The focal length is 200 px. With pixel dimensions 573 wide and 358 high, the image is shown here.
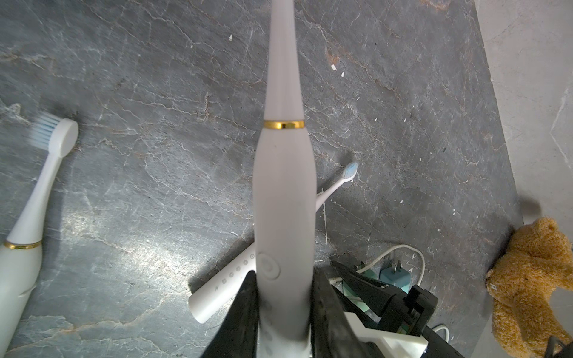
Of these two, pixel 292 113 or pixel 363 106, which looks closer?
pixel 292 113

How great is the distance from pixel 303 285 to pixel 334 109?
0.191 metres

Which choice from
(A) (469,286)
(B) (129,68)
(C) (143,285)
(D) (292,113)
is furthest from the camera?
(A) (469,286)

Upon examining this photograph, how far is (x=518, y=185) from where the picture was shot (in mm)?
519

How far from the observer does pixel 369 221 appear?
28.2cm

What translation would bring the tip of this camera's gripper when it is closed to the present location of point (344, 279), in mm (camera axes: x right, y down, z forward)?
(69, 68, 139)

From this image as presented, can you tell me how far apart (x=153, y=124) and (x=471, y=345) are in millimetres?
866

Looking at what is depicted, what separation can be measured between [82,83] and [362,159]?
10.55 inches

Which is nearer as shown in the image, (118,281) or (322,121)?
(118,281)

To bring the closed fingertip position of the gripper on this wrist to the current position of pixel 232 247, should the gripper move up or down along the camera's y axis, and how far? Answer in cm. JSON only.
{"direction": "down", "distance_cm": 2.0}

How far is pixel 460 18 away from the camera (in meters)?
0.305

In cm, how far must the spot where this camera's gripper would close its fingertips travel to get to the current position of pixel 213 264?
12.4

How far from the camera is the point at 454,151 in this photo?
0.354m

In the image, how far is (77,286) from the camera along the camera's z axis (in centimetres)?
14.9

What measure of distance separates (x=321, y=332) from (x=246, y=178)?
0.462 feet

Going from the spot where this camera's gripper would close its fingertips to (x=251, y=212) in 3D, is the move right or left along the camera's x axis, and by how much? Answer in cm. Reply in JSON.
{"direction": "left", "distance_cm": 3.5}

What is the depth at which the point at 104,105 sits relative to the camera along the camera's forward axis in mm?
141

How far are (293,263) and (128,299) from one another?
175 millimetres

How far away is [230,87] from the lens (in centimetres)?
17.5

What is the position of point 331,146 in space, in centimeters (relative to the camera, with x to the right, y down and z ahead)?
(5.3, -2.6, 23.3)

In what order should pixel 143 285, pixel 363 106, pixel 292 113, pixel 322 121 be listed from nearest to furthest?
pixel 292 113
pixel 143 285
pixel 322 121
pixel 363 106

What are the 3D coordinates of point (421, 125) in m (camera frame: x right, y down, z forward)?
(0.204, -0.065, 0.300)

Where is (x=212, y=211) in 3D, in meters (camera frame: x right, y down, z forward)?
(-0.068, 0.035, 0.184)

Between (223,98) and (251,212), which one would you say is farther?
(251,212)

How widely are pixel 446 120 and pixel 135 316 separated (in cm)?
46.3

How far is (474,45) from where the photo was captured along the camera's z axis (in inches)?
13.07

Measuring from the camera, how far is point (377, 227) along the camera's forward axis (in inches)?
11.50
